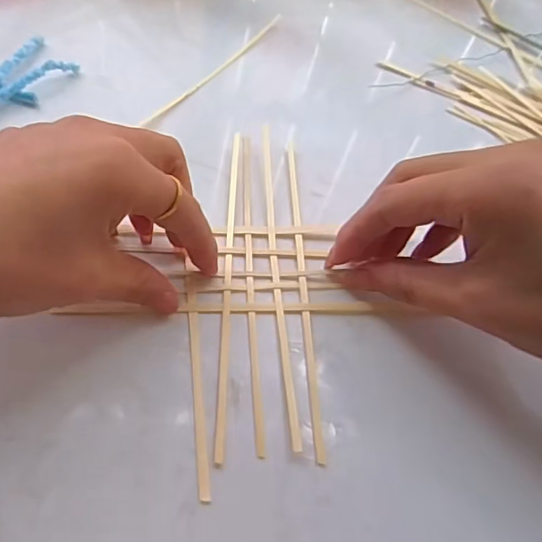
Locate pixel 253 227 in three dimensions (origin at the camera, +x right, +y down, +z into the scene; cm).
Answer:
(-1.2, -2.2, 25.5)

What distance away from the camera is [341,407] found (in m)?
0.213

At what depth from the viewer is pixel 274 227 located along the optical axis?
0.258 metres

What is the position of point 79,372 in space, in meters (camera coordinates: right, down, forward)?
(-0.075, 0.039, 0.195)

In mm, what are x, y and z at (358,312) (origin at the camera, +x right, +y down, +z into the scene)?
(33, 17, 240)

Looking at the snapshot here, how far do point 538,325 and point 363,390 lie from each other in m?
0.064

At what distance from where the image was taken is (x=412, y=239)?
0.258 metres

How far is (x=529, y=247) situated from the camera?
0.604 ft

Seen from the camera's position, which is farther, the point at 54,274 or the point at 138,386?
the point at 138,386

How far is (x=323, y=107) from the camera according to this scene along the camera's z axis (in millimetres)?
332

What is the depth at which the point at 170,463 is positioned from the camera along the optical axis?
18.2 centimetres

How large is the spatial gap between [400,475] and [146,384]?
0.314 ft

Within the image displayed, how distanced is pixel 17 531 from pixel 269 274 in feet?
0.457

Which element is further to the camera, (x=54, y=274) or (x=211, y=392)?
(x=211, y=392)

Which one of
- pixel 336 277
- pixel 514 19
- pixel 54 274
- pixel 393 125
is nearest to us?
pixel 54 274

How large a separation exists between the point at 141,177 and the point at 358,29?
29.5 cm

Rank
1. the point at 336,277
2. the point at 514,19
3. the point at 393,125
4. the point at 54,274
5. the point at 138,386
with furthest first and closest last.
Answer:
the point at 514,19 > the point at 393,125 > the point at 336,277 > the point at 138,386 > the point at 54,274

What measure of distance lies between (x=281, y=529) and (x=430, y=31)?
36.9 centimetres

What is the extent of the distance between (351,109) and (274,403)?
203 millimetres

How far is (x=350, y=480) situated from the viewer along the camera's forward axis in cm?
19.7

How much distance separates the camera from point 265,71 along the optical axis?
342 millimetres

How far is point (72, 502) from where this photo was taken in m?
0.166
